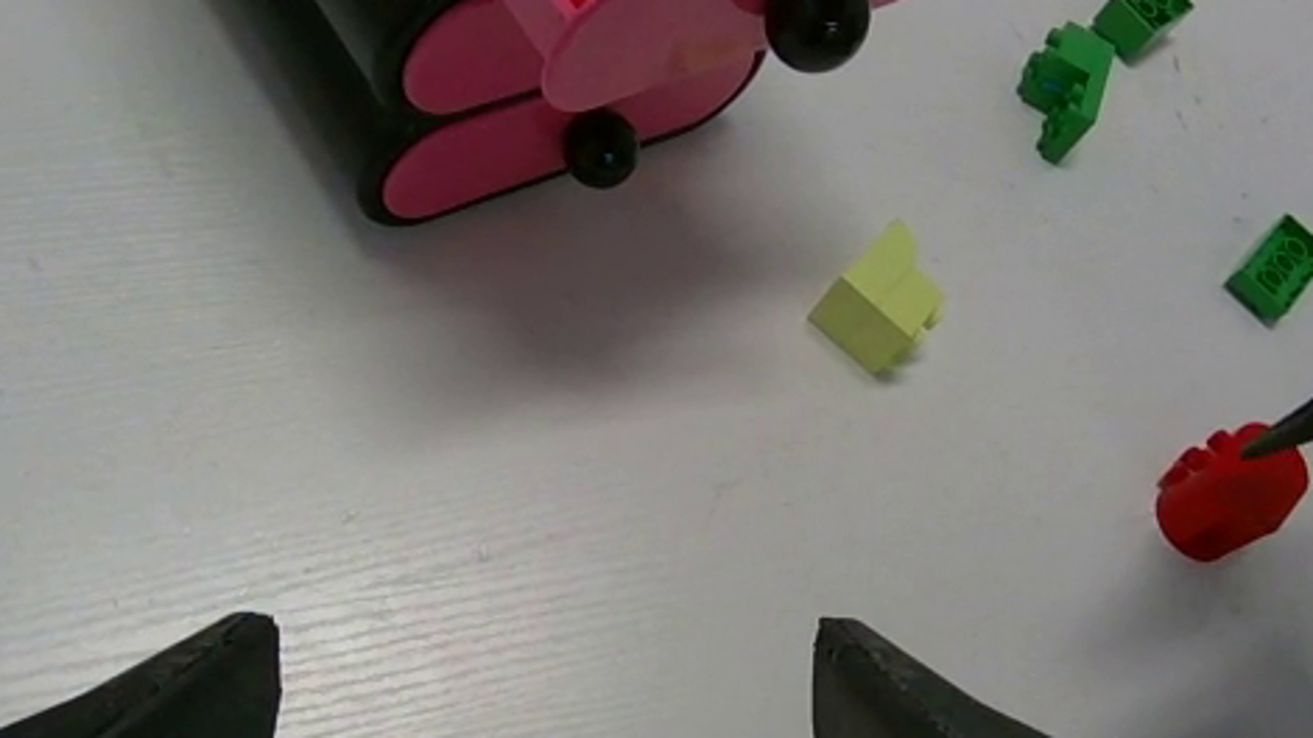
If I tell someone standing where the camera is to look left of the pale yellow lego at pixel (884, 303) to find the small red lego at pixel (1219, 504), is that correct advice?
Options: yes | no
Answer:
no
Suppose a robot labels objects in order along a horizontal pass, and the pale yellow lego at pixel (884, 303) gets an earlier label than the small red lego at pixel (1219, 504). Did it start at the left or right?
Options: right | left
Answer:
left
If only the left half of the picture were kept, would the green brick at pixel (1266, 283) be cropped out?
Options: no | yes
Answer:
yes
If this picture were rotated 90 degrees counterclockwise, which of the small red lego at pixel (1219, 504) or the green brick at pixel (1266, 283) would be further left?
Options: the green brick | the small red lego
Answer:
the green brick
